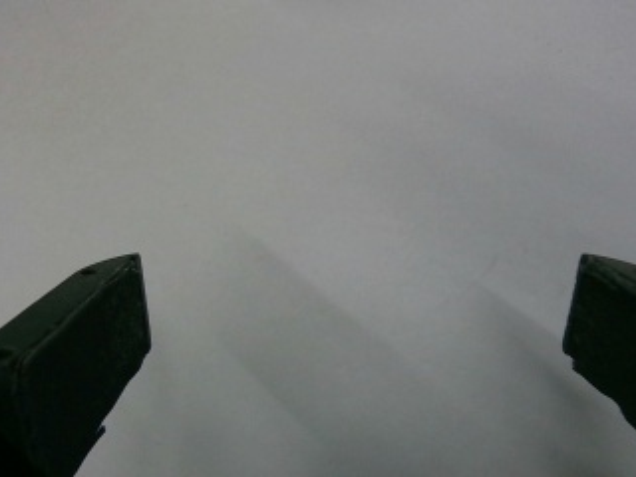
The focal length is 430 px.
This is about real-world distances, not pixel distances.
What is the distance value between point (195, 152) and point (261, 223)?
3.8 cm

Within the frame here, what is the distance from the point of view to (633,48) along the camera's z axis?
0.150 metres

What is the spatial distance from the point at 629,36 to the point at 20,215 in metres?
0.221

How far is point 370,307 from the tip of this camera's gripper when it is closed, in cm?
1.5

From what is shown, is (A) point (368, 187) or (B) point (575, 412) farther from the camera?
(A) point (368, 187)

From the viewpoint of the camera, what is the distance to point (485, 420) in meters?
0.105

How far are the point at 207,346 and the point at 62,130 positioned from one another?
0.104m

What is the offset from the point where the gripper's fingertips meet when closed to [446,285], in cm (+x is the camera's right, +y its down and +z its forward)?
(2.8, 0.5, 0.8)

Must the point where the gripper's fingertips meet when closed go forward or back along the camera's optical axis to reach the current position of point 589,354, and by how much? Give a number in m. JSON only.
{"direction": "back", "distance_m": 0.029}

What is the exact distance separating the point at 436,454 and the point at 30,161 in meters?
0.163

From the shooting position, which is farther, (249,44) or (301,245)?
(249,44)

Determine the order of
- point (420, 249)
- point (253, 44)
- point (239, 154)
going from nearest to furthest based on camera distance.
1. point (420, 249)
2. point (239, 154)
3. point (253, 44)

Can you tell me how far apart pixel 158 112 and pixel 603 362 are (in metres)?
0.154

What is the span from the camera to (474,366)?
0.111m

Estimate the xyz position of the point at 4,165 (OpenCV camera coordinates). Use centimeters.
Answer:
(-11.4, -2.6, 15.5)

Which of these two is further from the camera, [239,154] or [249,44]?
[249,44]

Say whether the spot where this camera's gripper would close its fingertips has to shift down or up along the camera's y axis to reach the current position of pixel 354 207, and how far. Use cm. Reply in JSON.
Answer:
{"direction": "up", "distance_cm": 1.8}

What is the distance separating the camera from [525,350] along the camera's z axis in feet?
0.365

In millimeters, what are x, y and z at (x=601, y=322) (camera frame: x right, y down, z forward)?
(52, 16, 79)

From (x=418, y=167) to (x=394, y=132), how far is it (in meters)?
0.016

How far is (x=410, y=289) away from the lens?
0.397ft

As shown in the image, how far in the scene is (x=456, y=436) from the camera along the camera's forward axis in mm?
104

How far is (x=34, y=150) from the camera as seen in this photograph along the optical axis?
0.157m

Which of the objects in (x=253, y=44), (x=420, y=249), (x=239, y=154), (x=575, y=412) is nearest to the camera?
(x=575, y=412)

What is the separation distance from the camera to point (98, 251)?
13.6cm

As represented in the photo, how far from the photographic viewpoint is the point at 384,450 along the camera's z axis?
0.104 meters

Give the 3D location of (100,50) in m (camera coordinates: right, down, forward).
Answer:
(-0.090, -0.078, 0.177)
